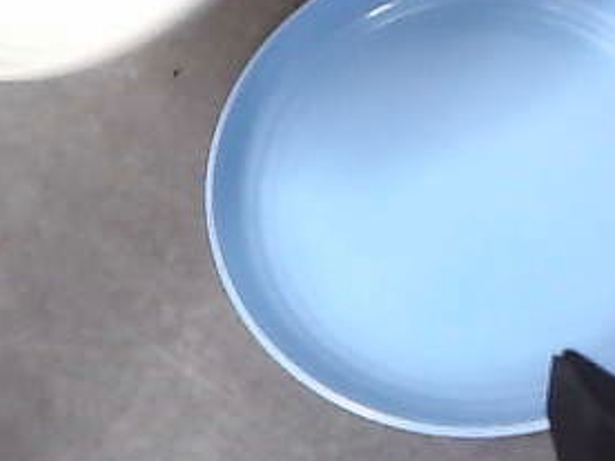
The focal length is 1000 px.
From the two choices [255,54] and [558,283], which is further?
[255,54]

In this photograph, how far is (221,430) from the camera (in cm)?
38.4

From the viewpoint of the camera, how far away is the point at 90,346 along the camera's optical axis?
408mm

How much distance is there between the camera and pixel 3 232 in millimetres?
437

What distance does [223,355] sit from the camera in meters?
0.395

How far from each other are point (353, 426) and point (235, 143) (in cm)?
11.9

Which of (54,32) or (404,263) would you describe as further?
(404,263)

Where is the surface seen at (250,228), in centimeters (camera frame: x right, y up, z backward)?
(-2.2, 0.1, -39.7)

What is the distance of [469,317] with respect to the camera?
37.2 cm

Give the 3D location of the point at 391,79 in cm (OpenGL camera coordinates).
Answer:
(3.5, 6.3, -41.2)

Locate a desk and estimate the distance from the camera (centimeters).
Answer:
(47, 352), 41.2 centimeters

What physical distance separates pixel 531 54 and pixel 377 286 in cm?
11.3

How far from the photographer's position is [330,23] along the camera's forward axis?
1.368ft

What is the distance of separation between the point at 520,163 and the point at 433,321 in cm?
7.0

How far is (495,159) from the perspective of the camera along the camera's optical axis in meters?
0.391

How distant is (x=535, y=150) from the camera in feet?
1.275

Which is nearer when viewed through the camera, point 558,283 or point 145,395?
point 558,283

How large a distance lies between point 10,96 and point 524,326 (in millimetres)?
257
